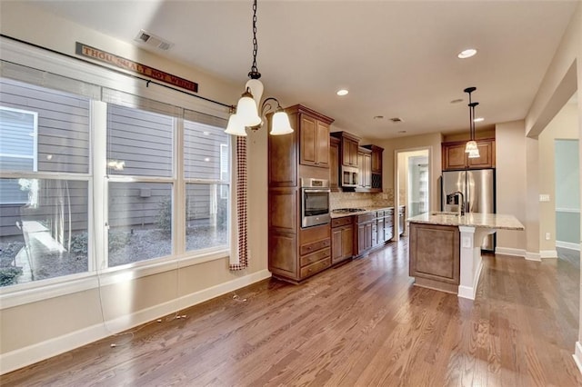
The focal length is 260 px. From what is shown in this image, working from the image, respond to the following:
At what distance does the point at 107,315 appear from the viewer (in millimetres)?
2404

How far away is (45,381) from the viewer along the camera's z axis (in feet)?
5.98

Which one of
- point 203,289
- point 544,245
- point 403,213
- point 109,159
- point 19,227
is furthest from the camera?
point 403,213

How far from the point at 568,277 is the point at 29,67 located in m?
6.69

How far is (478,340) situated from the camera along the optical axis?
2271mm

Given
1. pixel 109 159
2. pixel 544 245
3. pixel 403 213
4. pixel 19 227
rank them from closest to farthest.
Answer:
pixel 19 227 < pixel 109 159 < pixel 544 245 < pixel 403 213

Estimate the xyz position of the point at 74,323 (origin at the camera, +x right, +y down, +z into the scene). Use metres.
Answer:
(-1.83, 1.10, 2.22)

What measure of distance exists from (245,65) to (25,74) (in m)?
1.85

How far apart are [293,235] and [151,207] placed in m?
1.81

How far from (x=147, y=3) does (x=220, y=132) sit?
1.54 m

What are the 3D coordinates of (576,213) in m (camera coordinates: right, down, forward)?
(5.95, 0.41, 5.46)

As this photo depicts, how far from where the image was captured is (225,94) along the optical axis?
3363mm

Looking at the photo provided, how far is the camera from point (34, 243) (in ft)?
6.91

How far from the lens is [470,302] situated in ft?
10.0

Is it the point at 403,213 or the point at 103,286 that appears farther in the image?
the point at 403,213

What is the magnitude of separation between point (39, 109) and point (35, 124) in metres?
0.13

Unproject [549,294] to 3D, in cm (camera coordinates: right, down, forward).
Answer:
(317, 124, 322)

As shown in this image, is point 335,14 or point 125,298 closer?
point 335,14

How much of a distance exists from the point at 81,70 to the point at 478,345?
4.09m

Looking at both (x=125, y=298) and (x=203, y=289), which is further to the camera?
(x=203, y=289)

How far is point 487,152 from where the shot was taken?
216 inches

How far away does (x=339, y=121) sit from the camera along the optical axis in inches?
209

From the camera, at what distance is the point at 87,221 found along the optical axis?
7.68 feet
